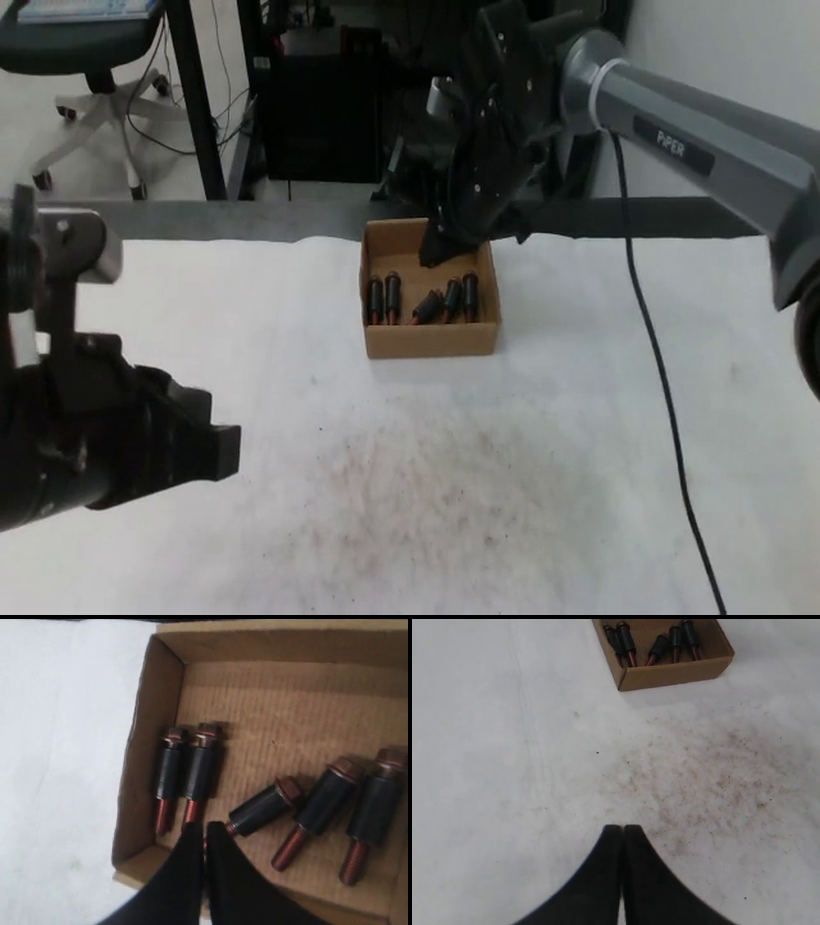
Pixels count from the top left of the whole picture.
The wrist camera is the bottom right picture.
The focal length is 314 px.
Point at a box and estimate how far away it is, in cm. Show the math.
Location: (673, 676)
Edge pixels: (604, 655), (734, 655)
Size in pixels = 734 - 604 = 130 px
True size ≈ 17.0 cm
Depth = focal length · true size / size in pixels = 314 · 17.0 / 130 = 41.1 cm
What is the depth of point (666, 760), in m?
0.370
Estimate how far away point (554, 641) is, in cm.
41.4
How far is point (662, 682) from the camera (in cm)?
40.9
